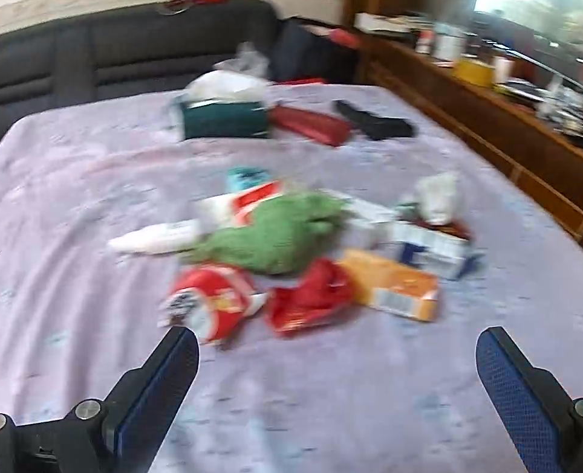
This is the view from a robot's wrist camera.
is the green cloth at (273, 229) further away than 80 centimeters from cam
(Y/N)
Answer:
N
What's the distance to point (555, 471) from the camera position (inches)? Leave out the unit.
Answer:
2.0
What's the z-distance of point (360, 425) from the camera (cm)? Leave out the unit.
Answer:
25.5
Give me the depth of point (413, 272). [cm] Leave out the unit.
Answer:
35.7
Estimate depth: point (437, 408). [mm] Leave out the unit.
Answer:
266
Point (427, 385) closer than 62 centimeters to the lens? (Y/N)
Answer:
Y
